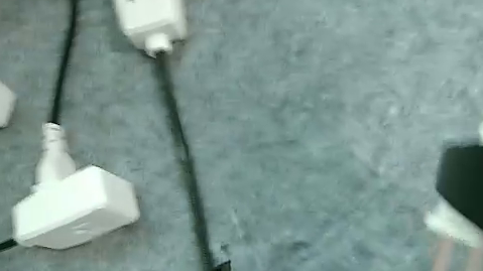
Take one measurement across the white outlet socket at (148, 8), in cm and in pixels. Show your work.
True size ~ 3.0 cm
Edge pixels: (116, 15), (184, 2)
Apparent size = sqrt((184 - 116)**2 + (15 - 2)**2) = 69 px
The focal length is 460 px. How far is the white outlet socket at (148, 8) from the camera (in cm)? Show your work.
Depth = focal length * true size / apparent size = 460 * 3.0 / 69 = 20.0 cm
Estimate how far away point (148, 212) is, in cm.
20.4
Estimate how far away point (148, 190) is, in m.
0.20
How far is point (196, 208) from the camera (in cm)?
19.9
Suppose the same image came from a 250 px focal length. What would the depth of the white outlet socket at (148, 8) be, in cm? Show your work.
Depth = focal length * true size / apparent size = 250 * 3.0 / 69 = 10.9 cm
